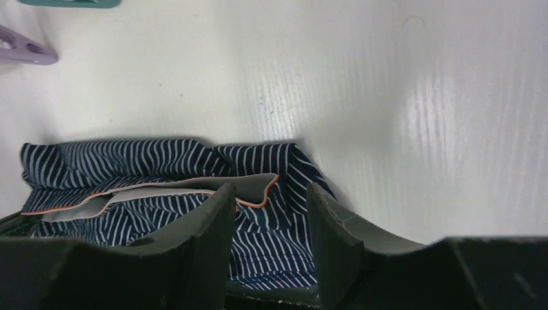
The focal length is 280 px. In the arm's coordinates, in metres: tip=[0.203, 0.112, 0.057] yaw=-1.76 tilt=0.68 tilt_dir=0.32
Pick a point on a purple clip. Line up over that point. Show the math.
Purple clip: at (25, 51)
Where the gripper would land: (294, 163)
Error right in the picture ≈ -0.226 m
Error up in the picture ≈ 0.075 m
Picture right, in the arm's axes = (cos(yaw), sin(yaw)) = (cos(-1.76), sin(-1.76)) = (-0.188, -0.982)
Picture up, in the arm's axes = (-sin(yaw), cos(yaw)) = (0.982, -0.188)
Move = error right × picture right + error up × picture up = -0.226 × (-0.188, -0.982) + 0.075 × (0.982, -0.188) = (0.116, 0.208) m
Goal = tip + move = (0.203, 0.112) + (0.116, 0.208) = (0.319, 0.320) m
Length of the move = √(0.116² + 0.208²) = 0.238 m
Lined up before the move (within 0.02 m)? 0.238 ≥ 0.02, so no
